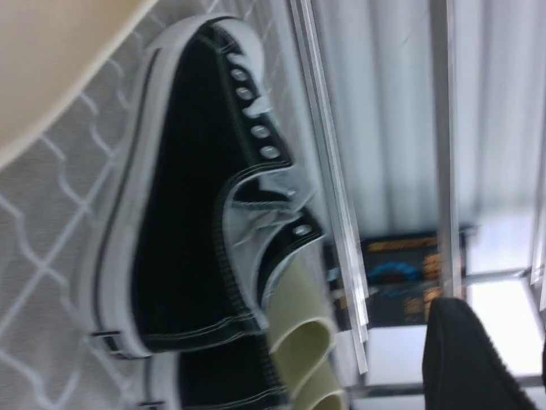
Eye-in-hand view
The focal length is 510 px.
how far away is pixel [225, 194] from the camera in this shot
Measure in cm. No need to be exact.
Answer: 27 centimeters
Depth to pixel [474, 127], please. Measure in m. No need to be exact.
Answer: 0.75 meters
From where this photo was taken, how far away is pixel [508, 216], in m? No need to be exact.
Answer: 0.82 meters
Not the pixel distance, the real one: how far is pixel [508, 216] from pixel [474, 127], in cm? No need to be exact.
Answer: 18 centimeters
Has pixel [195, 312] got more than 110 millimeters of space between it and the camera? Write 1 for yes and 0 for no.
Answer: 1
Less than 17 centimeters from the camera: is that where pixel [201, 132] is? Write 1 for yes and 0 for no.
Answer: 0
